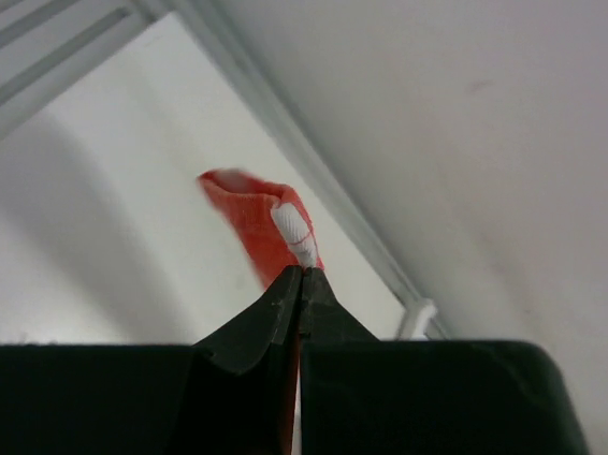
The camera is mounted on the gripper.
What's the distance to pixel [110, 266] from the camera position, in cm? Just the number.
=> 34.7
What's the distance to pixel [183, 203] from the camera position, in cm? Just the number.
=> 39.6
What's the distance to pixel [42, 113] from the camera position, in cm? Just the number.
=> 32.4
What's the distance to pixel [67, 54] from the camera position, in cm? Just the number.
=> 35.1
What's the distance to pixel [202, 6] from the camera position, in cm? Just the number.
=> 43.3
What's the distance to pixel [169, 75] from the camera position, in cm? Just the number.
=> 39.8
